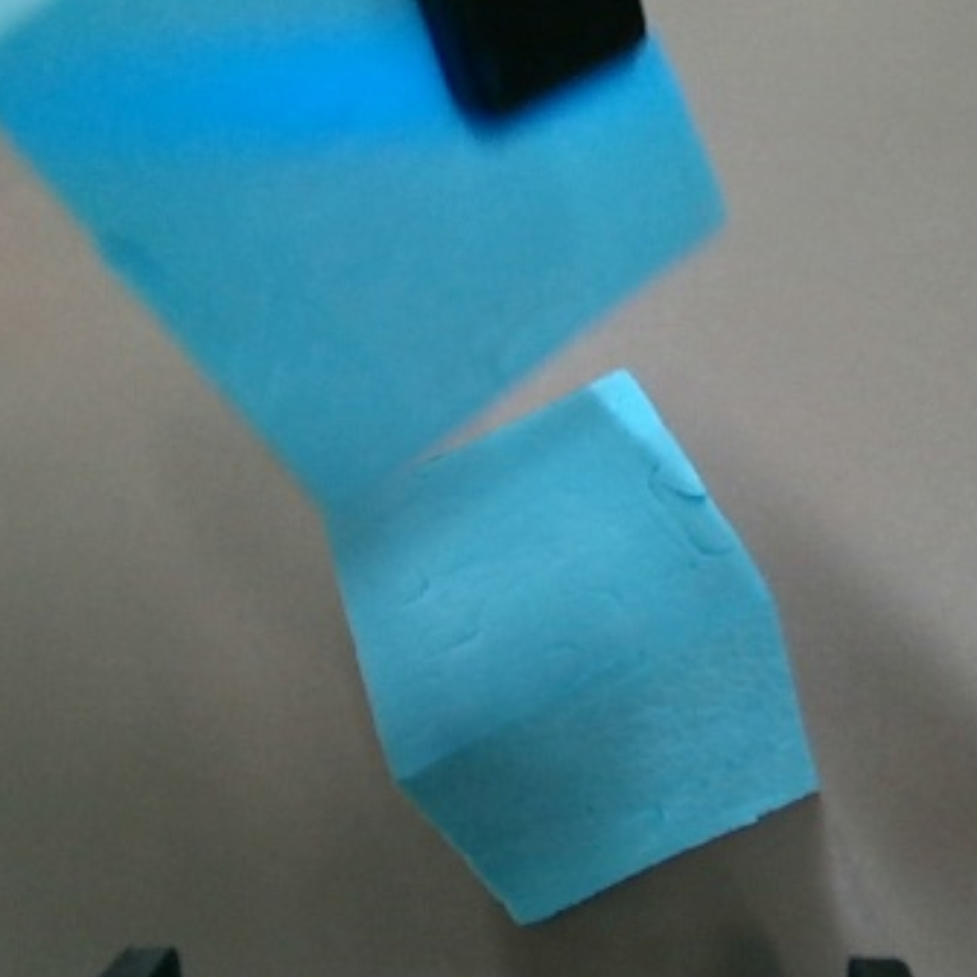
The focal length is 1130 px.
**Question:** Suppose the lens faces south horizontally: is the held block located at (301,191) more to the west or east of the image centre?
Options: west | east
**Answer:** east

**Question:** Turned a quarter turn counterclockwise, would the resting block located at (578,657) sit above the held block located at (301,191) in the picture?
Options: yes | no
**Answer:** yes

**Question:** If you slide a sheet of paper down over the printed photo from its top edge, which of the resting block located at (578,657) or the held block located at (301,191) gets hidden first?
Options: the resting block | the held block
**Answer:** the held block

